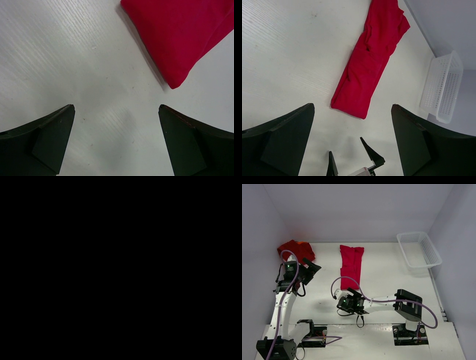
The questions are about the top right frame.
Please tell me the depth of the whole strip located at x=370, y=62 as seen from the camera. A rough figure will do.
Depth: 40cm.

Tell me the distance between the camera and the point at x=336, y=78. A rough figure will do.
Somewhere near 39cm.

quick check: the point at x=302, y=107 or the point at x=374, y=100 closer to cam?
It's the point at x=302, y=107.

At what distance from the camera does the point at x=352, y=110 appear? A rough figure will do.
The depth is 40cm.

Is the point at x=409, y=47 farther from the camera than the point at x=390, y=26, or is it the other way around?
The point at x=409, y=47 is further away.

